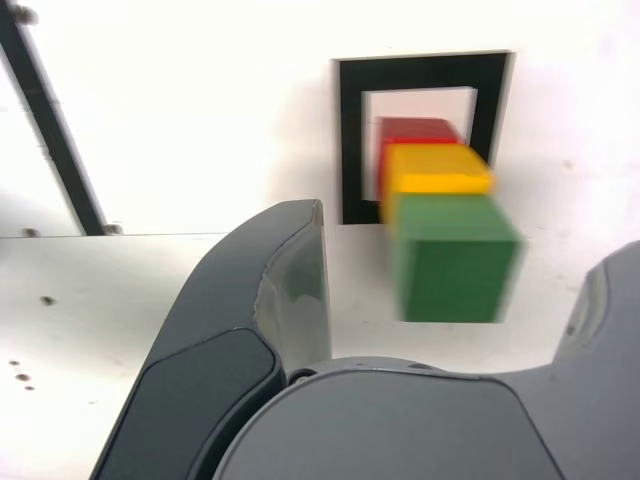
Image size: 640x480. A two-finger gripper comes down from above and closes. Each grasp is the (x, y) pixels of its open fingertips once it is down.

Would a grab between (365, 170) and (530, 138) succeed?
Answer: No

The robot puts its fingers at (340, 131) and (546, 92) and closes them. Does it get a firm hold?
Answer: No

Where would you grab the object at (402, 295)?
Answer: [[367, 228], [516, 217]]

